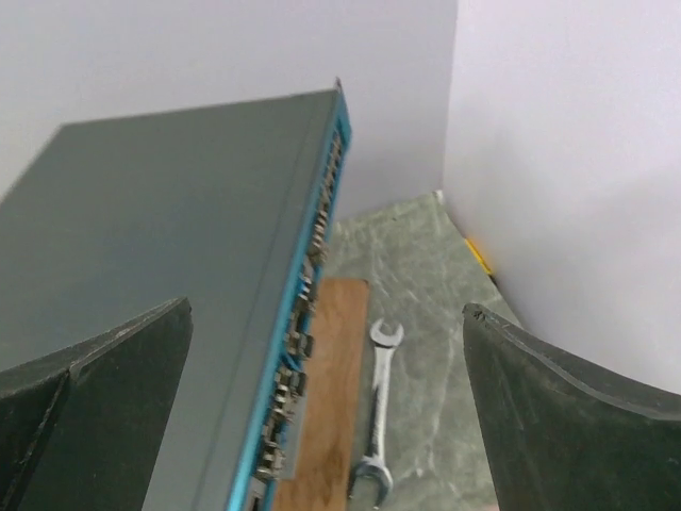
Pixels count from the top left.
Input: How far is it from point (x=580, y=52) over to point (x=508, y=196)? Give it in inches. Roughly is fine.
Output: 8in
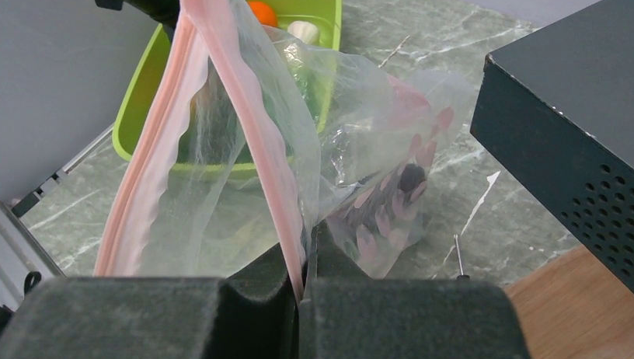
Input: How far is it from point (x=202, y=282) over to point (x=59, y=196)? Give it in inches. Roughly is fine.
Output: 23in
